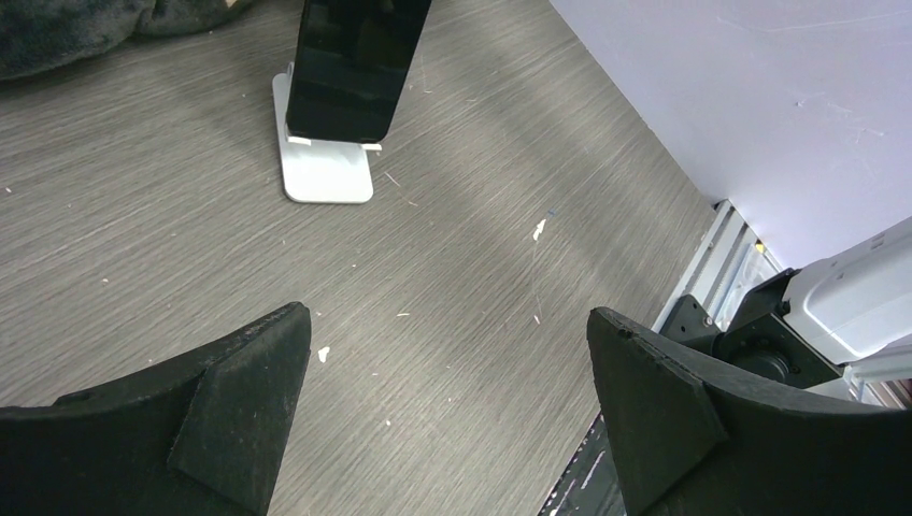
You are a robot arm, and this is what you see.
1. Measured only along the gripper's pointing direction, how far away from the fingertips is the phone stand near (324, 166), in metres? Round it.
0.20 m.
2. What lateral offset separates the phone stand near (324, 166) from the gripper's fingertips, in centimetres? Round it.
Left by 10 cm.
